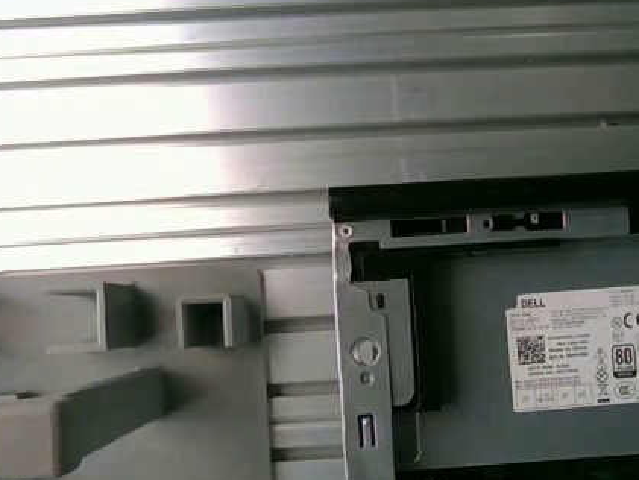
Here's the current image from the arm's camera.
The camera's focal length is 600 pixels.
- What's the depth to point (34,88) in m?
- 0.404 m
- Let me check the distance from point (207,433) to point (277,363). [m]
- 0.059 m
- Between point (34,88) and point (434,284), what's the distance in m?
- 0.312 m
